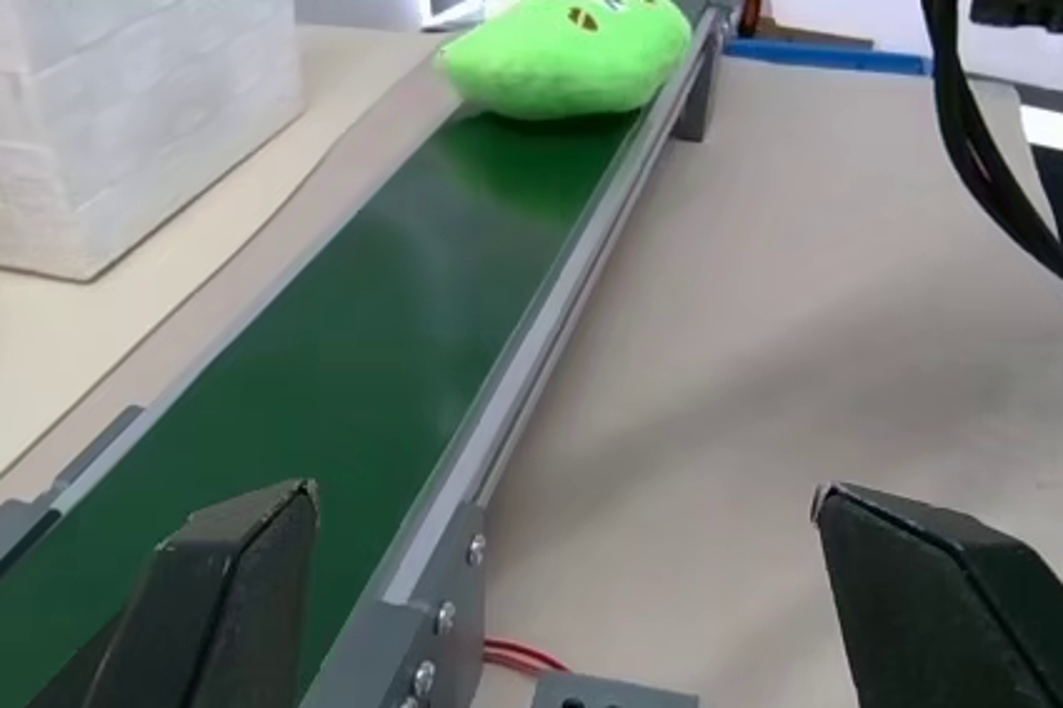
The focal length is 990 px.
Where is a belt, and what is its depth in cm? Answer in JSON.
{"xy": [256, 399], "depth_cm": 26.9}
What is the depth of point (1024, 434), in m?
0.35
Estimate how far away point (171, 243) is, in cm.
46.1
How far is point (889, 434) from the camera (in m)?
0.35
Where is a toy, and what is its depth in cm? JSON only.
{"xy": [566, 46], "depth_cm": 40.4}
